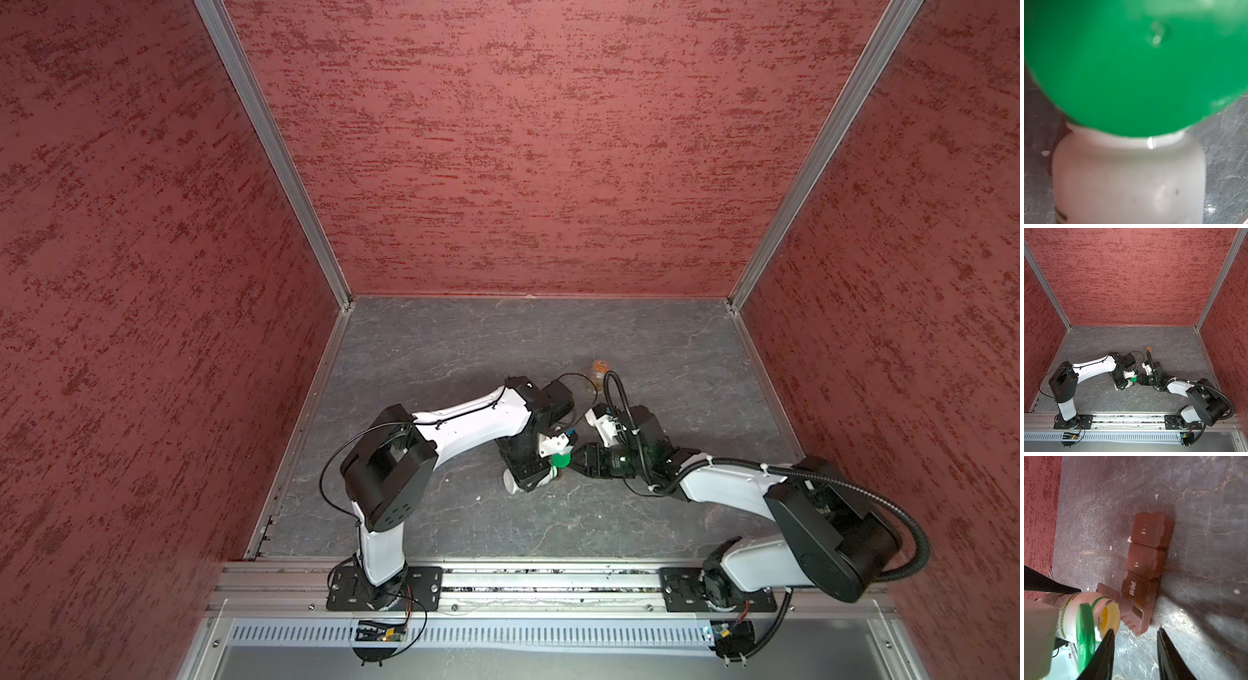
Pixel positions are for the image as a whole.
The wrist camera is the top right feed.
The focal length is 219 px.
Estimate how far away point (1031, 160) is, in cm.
13.4
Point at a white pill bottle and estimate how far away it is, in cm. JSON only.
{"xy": [1129, 194], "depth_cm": 5.3}
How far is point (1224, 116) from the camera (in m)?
0.140
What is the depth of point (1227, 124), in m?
0.143
